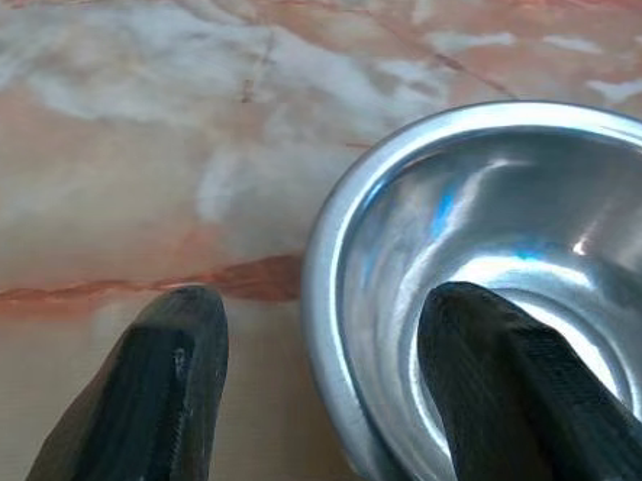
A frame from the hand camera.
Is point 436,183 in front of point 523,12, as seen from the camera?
yep
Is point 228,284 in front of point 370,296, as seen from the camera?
nope
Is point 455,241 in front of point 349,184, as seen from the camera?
nope
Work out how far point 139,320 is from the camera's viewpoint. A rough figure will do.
78 mm
